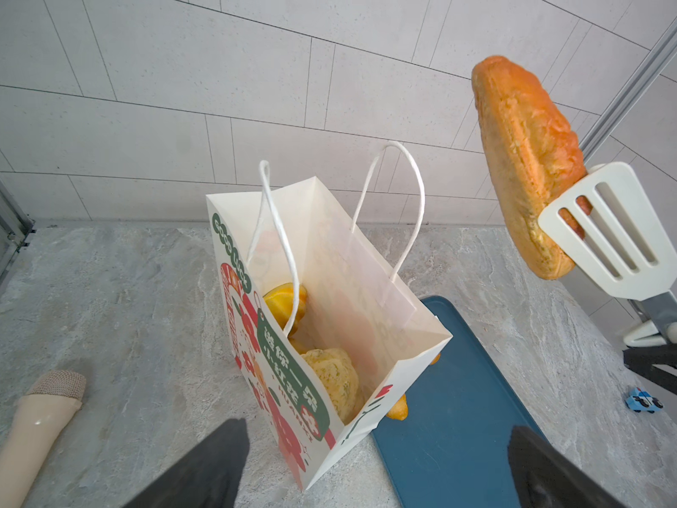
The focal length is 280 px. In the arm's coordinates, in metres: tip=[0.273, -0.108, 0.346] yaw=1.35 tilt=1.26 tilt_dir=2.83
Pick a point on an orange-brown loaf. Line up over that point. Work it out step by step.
Orange-brown loaf: at (527, 167)
Going straight down, the gripper lands: below the image
Offset right in the image ≈ 0.086 m
Offset up in the image ≈ 0.136 m
Image right, in the arm's axes = (cos(yaw), sin(yaw)) = (cos(1.35), sin(1.35)) = (0.219, 0.976)
Image up, in the arm's axes = (-sin(yaw), cos(yaw)) = (-0.976, 0.219)
Move = offset right × image right + offset up × image up = 0.086 × (0.219, 0.976) + 0.136 × (-0.976, 0.219) = (-0.114, 0.114) m
Goal = tip + move = (0.273, -0.108) + (-0.114, 0.114) = (0.159, 0.006) m
Length of the move = √((-0.114)² + 0.114²) = 0.161 m
Lined up to begin with (within 0.02 m)? 0.161 ≥ 0.02, so no
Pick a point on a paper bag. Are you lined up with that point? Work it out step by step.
Paper bag: at (352, 263)
Going straight down, the gripper lands: below the image
Offset right in the image ≈ 0.004 m
Offset up in the image ≈ 0.191 m
Image right, in the arm's axes = (cos(yaw), sin(yaw)) = (cos(1.35), sin(1.35)) = (0.219, 0.976)
Image up, in the arm's axes = (-sin(yaw), cos(yaw)) = (-0.976, 0.219)
Move = offset right × image right + offset up × image up = 0.004 × (0.219, 0.976) + 0.191 × (-0.976, 0.219) = (-0.186, 0.046) m
Goal = tip + move = (0.273, -0.108) + (-0.186, 0.046) = (0.087, -0.062) m
Length of the move = √((-0.186)² + 0.046²) = 0.192 m
Lined up (within 0.02 m)? 0.192 ≥ 0.02, so no
